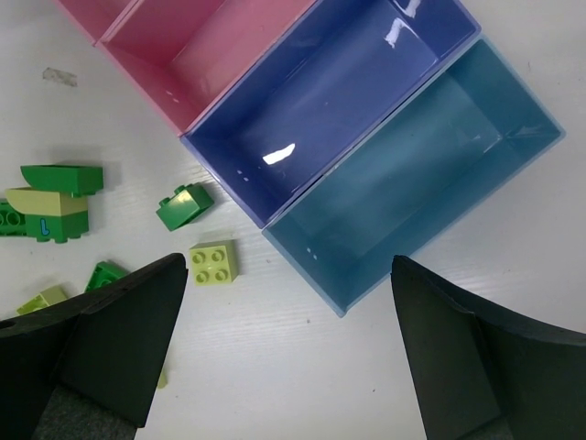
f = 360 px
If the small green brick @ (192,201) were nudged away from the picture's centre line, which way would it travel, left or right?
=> left
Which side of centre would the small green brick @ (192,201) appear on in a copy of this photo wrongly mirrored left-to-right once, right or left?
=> right
